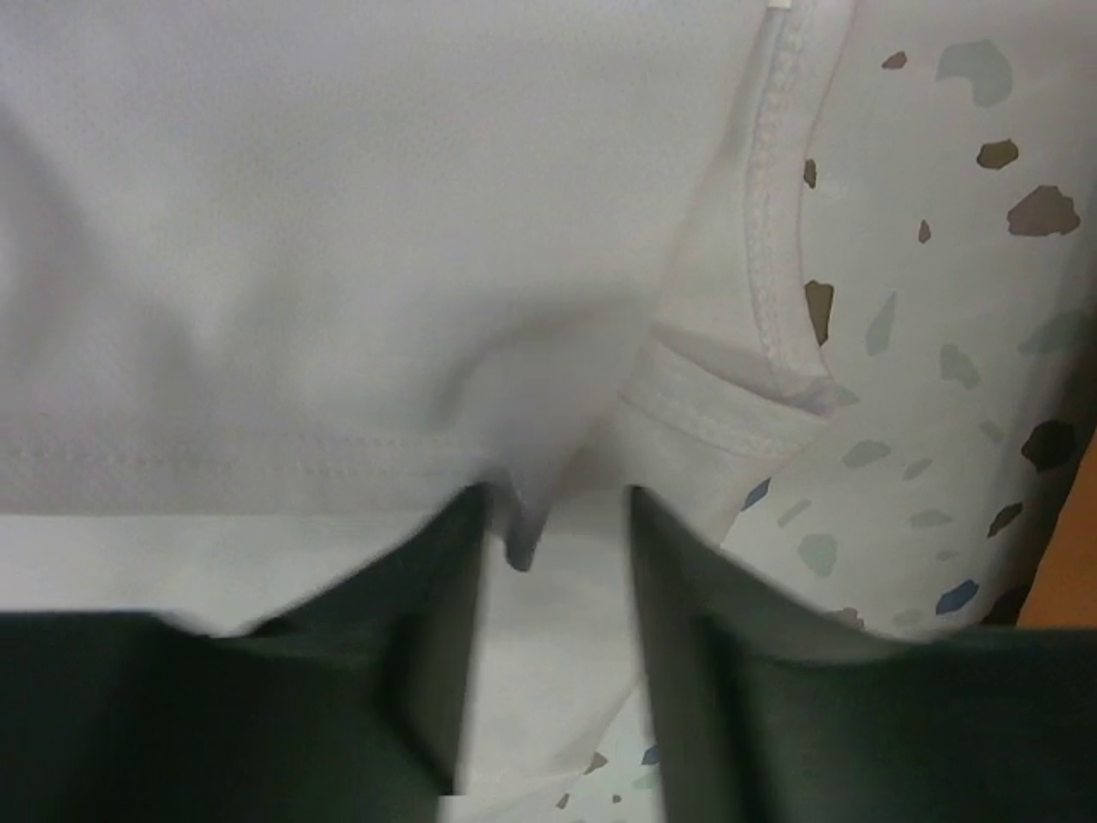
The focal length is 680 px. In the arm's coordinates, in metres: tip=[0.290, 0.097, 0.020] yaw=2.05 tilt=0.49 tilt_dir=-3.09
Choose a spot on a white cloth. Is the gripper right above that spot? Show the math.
White cloth: at (345, 258)
Where the gripper would land: (548, 485)
Error right in the picture ≈ -0.038 m
Error up in the picture ≈ 0.055 m
Picture right, in the arm's axes = (cos(yaw), sin(yaw)) = (cos(2.05), sin(2.05)) = (-0.461, 0.887)
Picture up, in the arm's axes = (-sin(yaw), cos(yaw)) = (-0.887, -0.461)
Move = error right * picture right + error up * picture up = -0.038 * (-0.461, 0.887) + 0.055 * (-0.887, -0.461) = (-0.031, -0.059) m
Target = tip + move = (0.290, 0.097) + (-0.031, -0.059) = (0.259, 0.038) m
Distance to move = sqrt((-0.031)^2 + (-0.059)^2) = 0.067 m
Lined up (within 0.02 m)? 0.067 >= 0.02, so no
